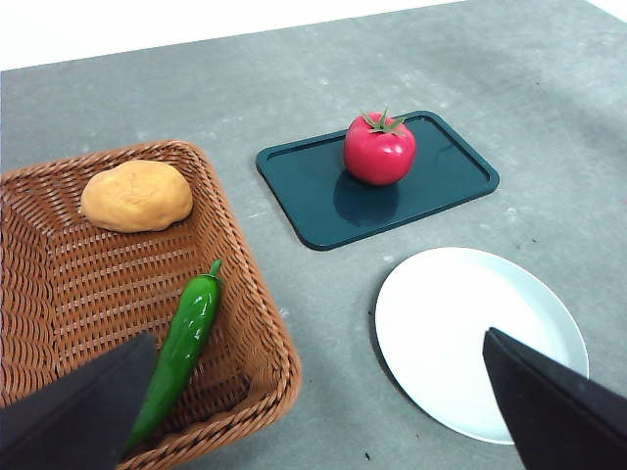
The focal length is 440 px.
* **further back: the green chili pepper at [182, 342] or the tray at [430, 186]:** tray
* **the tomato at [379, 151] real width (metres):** 0.082
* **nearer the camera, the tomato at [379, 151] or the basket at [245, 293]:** basket
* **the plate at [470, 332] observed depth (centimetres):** 41.0
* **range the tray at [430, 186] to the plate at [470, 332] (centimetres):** 19.5
